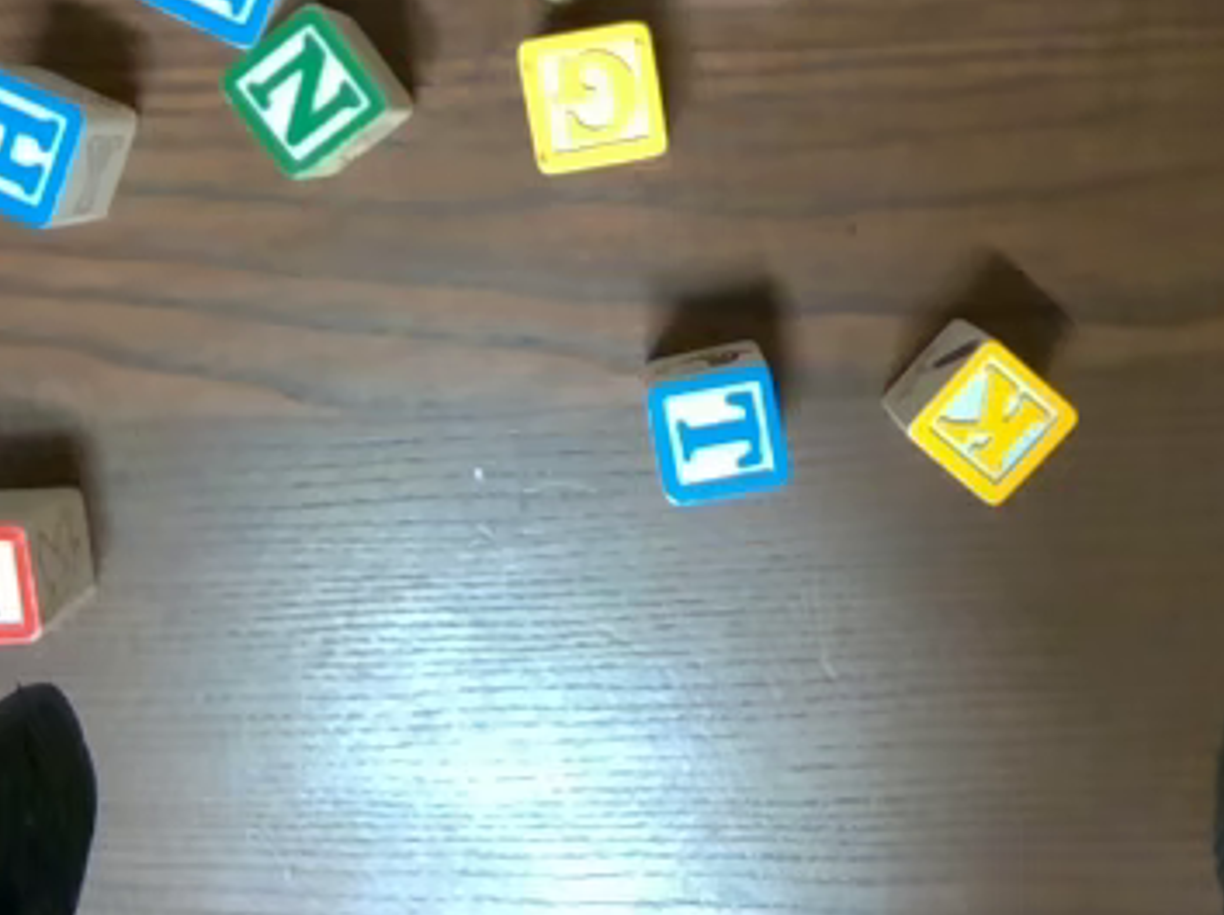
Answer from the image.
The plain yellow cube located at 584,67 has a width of 0.031 m.
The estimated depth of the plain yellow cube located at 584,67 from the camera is 0.254 m.
